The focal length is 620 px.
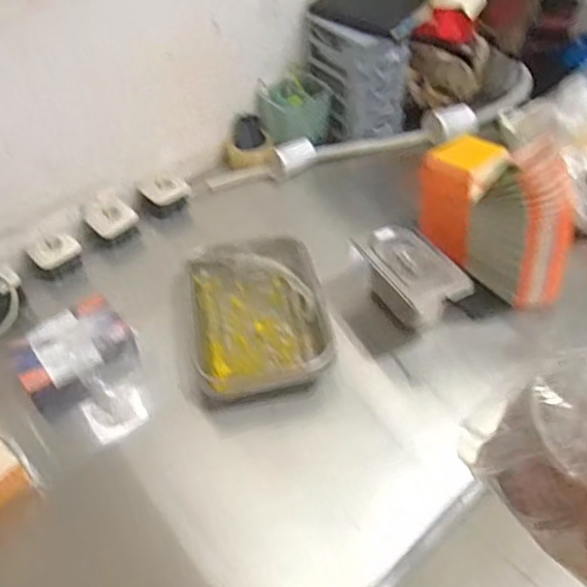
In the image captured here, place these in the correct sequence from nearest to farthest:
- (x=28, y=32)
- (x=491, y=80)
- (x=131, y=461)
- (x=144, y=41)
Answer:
(x=28, y=32)
(x=144, y=41)
(x=131, y=461)
(x=491, y=80)

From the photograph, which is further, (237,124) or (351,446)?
(237,124)

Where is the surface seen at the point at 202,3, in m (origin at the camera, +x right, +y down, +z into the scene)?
(-0.166, -0.525, 1.092)

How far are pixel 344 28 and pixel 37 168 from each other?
650 millimetres

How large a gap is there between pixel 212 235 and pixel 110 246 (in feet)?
0.69

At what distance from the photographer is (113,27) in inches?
38.80

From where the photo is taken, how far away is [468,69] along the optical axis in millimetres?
1385

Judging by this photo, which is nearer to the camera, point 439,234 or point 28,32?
point 28,32

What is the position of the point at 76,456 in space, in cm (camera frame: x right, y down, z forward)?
(-35.3, 26.5, 99.3)

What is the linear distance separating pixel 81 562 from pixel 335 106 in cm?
101.1

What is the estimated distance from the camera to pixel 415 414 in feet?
3.40

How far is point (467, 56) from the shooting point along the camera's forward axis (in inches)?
54.85

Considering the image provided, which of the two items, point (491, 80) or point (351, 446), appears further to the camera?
point (491, 80)

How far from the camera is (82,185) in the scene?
1.11 m

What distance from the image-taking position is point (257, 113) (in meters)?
1.30

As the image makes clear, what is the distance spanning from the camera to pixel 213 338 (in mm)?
1014

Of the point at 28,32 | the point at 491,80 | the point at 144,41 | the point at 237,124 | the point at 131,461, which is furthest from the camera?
the point at 491,80

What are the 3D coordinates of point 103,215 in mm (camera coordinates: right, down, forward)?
(-365, -150, 1160)

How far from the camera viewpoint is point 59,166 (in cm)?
106.4

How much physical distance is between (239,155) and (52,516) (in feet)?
2.57

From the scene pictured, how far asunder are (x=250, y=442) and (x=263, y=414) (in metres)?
0.05

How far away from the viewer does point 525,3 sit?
52.62 inches

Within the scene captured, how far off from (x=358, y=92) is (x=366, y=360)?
55.2 cm
